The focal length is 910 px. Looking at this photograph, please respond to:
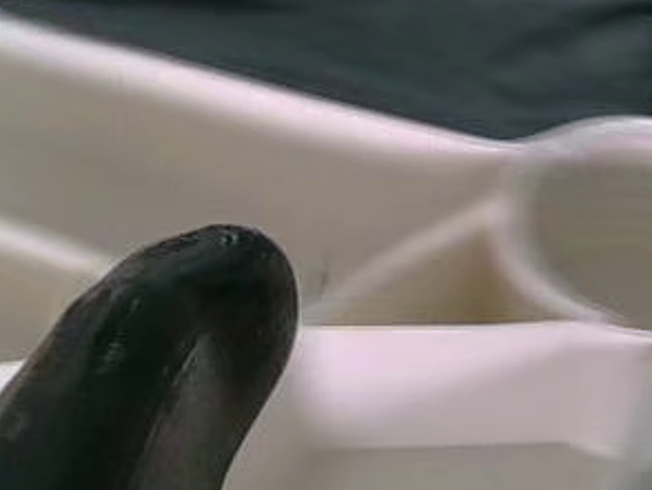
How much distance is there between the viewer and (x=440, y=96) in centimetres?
26.9

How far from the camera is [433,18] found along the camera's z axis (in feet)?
1.003

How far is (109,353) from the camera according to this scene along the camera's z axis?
7.2cm

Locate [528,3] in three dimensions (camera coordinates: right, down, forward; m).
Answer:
(0.073, -0.088, 0.313)

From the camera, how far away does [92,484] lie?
6.3 centimetres

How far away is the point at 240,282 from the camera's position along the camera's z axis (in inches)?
3.61

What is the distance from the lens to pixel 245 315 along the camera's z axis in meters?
0.092

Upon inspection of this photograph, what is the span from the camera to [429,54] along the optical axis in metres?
0.289

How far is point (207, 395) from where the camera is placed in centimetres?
8.1

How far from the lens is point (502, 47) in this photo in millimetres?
290
